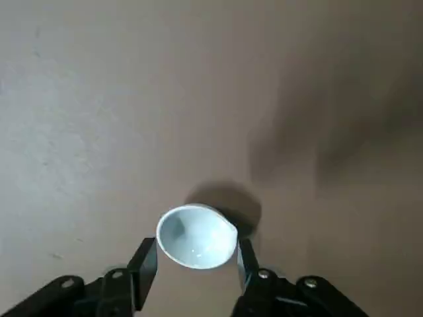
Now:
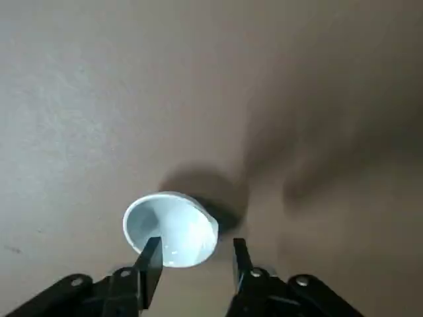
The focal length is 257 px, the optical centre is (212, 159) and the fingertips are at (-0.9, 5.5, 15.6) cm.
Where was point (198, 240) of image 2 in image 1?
[219, 244]
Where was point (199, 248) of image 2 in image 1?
[220, 252]
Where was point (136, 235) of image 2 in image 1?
[167, 242]
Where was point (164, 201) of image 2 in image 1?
[189, 211]
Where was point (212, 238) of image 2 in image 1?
[232, 242]
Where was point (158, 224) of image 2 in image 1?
[184, 232]
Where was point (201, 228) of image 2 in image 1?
[221, 233]
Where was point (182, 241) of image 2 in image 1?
[205, 245]
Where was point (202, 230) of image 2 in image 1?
[223, 235]
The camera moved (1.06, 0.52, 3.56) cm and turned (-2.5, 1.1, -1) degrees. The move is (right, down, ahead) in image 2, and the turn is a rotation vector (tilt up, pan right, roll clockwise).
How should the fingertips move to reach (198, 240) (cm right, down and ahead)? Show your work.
Same point in image 1: (219, 244)
Lens distortion: small
Corrected for the turn = (219, 244) rotated by (2.5, -1.1, 1) degrees = (213, 232)
Shift in x = 213 - 198 = 15 px
Pixels from centre = 213 - 212 = 1 px
Depth = (focal length * move right - pixels from centre * move ahead) / shift = (257 * 1.06 - 1 * 3.56) / 15 = (272.42 - 3.56) / 15 = 268.86 / 15 = 17.9 cm
Right of the camera = (x - centre x) * depth / focal length = (198 - 212) * 17.9 / 257 = -1.0 cm
Down from the camera = (y - centre y) * depth / focal length = (240 - 159) * 17.9 / 257 = 5.6 cm
From the fingertips = (right, down, depth) - fingertips = (-1.0, 5.6, 17.9) - (-0.9, 5.5, 15.6) = (-0.1, 0.1, 2.3) cm
Between the fingers? no
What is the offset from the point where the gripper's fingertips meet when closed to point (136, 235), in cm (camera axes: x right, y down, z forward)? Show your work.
Same point in image 1: (167, 242)
Lens distortion: small
Corrected for the turn = (167, 242) rotated by (2.5, -1.1, 1) degrees = (161, 229)
Shift in x = 161 - 136 = 25 px
Pixels from centre = 161 - 212 = -51 px
Depth = (focal length * move right - pixels from centre * move ahead) / shift = (257 * 1.06 - (-51) * 3.56) / 25 = (272.42 - (-181.56)) / 25 = 453.98 / 25 = 18.2 cm
Right of the camera = (x - centre x) * depth / focal length = (136 - 212) * 18.2 / 257 = -5.4 cm
Down from the camera = (y - centre y) * depth / focal length = (235 - 159) * 18.2 / 257 = 5.4 cm
From the fingertips = (right, down, depth) - fingertips = (-5.4, 5.4, 18.2) - (-0.9, 5.5, 15.6) = (-4.5, -0.1, 2.6) cm
Between the fingers? no
